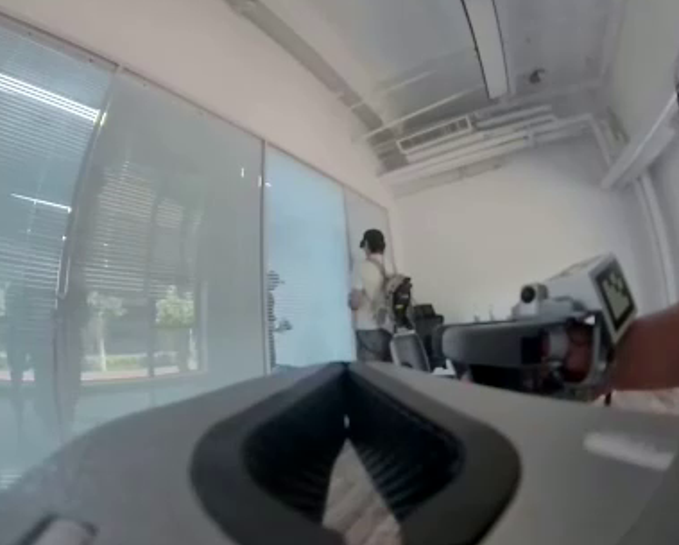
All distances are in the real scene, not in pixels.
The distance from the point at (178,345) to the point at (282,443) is 128.9 cm.
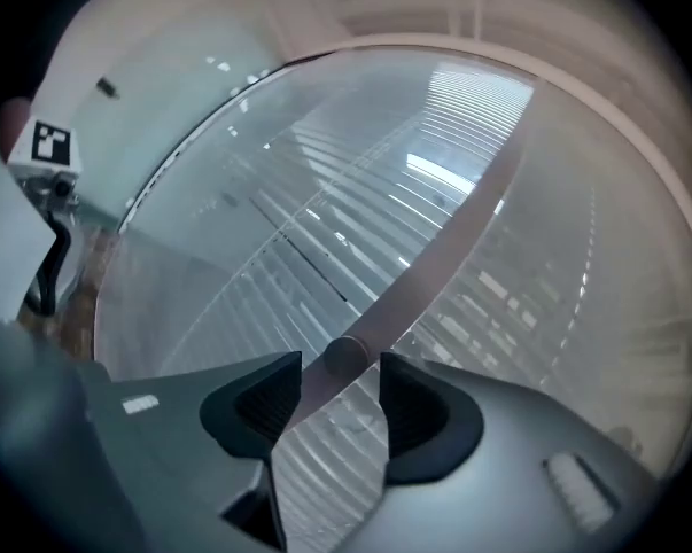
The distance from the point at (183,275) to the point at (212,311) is 13.0 cm.
